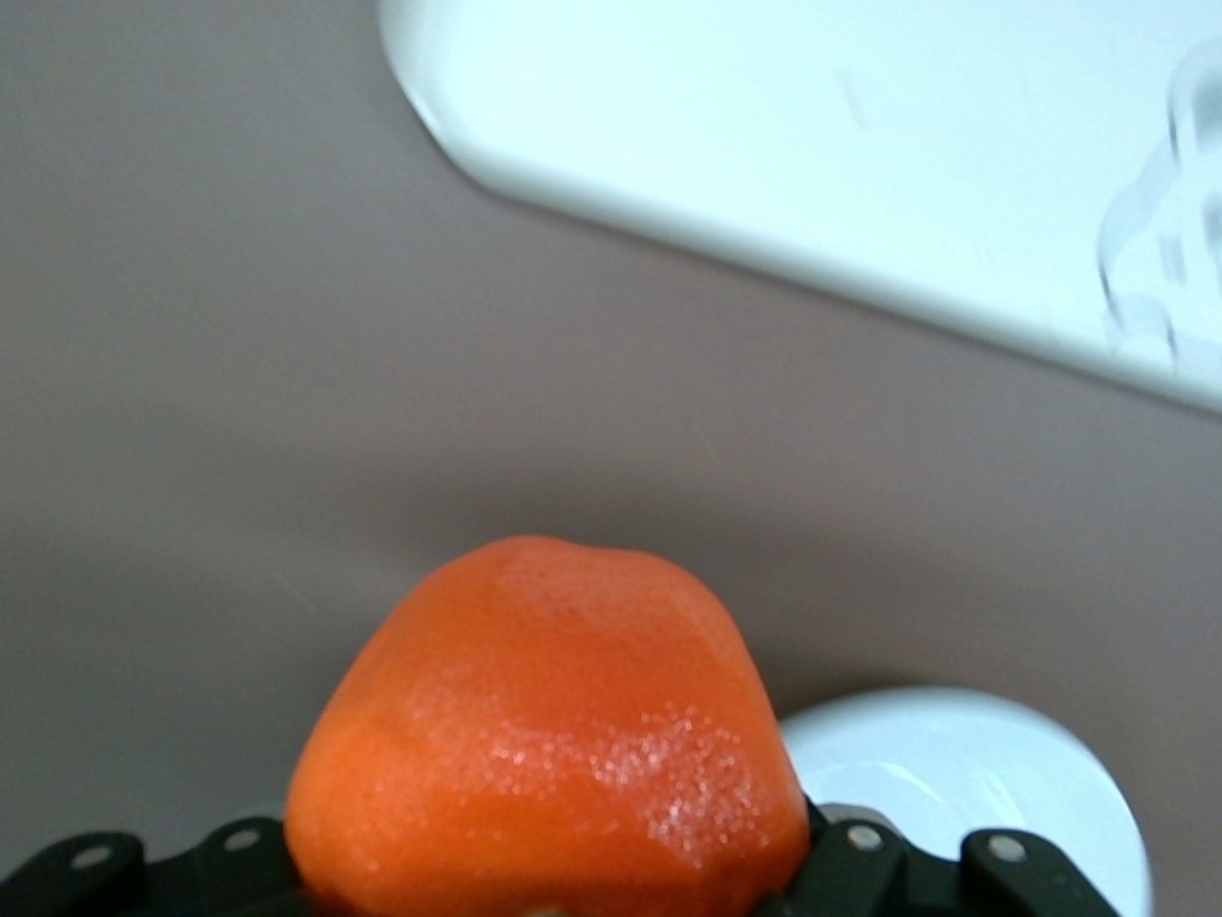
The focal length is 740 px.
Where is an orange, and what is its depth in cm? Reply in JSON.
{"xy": [548, 736], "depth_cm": 10.4}
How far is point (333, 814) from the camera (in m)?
0.10
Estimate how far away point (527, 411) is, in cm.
25.0
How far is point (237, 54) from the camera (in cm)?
21.7
